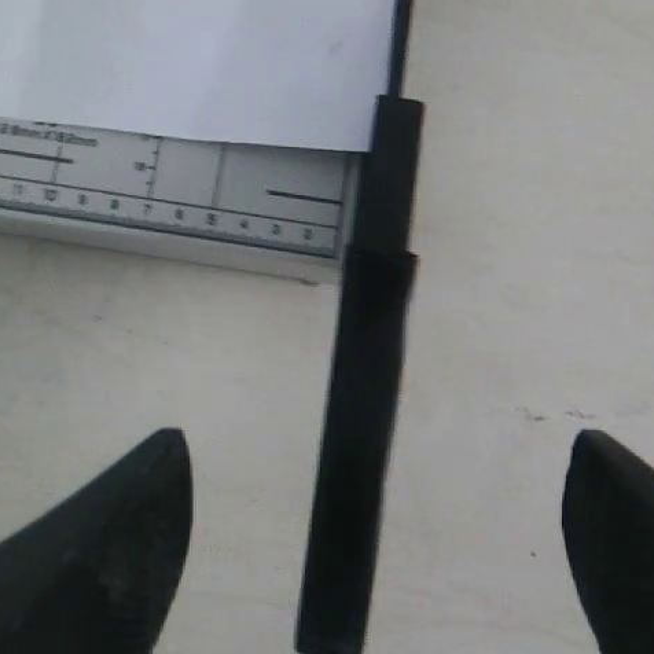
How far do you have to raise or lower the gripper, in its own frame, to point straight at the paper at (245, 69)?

66 mm up

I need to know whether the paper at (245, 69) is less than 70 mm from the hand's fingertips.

no

